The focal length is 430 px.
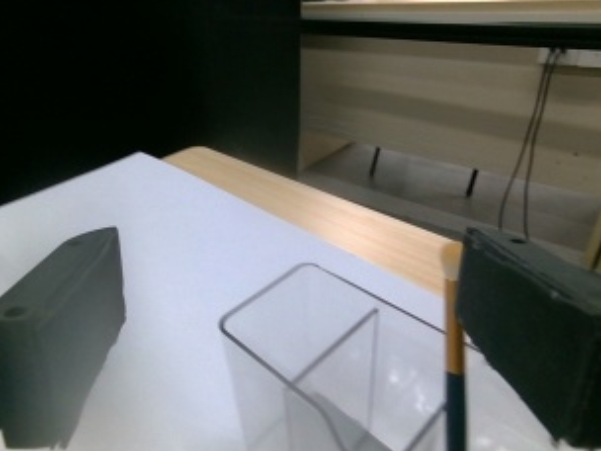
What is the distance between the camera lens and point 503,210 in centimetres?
159.3

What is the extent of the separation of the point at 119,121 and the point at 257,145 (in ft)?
1.540

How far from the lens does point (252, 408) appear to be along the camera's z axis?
19.8cm

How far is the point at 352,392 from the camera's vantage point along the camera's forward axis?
0.206m

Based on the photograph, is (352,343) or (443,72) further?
(443,72)

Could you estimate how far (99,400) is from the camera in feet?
0.874

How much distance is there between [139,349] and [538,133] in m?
1.319

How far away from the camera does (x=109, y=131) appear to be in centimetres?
104.4

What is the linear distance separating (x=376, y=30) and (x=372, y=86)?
0.509 metres

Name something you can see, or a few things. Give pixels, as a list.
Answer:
- brush (455, 353)

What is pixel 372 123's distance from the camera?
163.5 centimetres

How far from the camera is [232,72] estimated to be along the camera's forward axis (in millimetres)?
1265

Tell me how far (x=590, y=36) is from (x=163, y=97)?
3.067ft

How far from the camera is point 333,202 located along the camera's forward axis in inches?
20.22

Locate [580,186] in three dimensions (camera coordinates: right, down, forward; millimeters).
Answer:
(783, -109, 1302)

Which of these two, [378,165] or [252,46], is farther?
[378,165]

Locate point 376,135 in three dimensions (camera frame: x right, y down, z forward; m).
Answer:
(0.279, -0.338, 1.652)

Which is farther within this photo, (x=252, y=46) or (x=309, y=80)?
(x=309, y=80)
